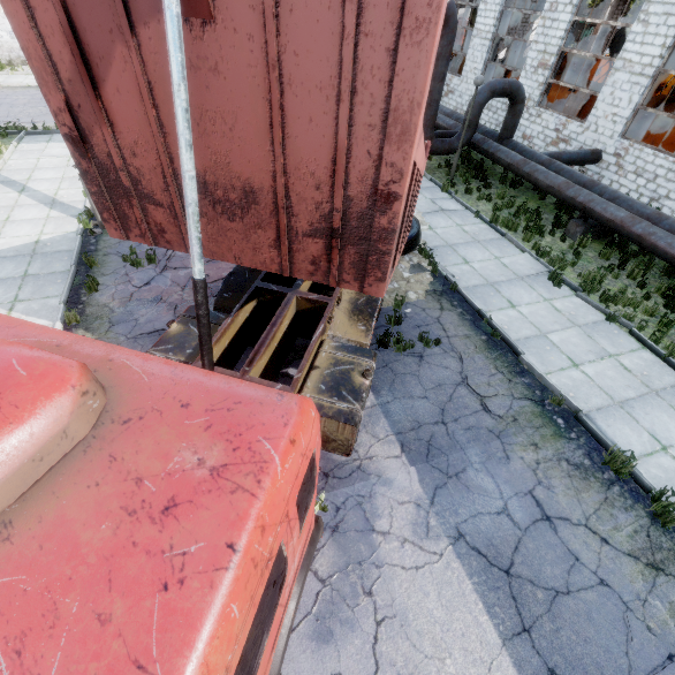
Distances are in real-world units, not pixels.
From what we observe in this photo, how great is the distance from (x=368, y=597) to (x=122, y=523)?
4117 millimetres

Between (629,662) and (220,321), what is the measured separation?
6.74 meters

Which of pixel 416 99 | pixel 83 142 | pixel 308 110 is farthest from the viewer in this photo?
pixel 83 142

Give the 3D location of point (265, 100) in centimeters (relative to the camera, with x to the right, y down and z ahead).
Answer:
(-51, -168, 265)

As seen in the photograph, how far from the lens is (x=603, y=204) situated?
11.0m

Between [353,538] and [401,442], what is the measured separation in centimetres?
174

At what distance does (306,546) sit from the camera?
310cm

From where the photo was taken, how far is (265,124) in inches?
109

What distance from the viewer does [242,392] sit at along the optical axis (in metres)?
2.03

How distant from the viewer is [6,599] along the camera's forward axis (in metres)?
1.26

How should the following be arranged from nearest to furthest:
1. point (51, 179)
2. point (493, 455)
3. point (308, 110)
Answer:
point (308, 110), point (493, 455), point (51, 179)

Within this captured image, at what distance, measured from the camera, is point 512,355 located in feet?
25.9

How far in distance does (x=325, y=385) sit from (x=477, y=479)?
2946mm

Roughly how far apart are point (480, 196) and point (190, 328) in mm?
12068

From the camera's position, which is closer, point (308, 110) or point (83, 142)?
point (308, 110)

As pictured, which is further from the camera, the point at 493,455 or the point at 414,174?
the point at 493,455

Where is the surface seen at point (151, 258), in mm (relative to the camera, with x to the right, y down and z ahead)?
(-4676, -1966, 9188)

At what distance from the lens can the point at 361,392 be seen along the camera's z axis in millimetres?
4929

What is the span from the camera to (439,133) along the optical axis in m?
15.1

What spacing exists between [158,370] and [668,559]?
7025mm

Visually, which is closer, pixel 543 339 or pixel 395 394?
pixel 395 394

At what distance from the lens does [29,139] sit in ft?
48.5

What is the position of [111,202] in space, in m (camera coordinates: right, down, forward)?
(-2.29, -1.36, 3.71)
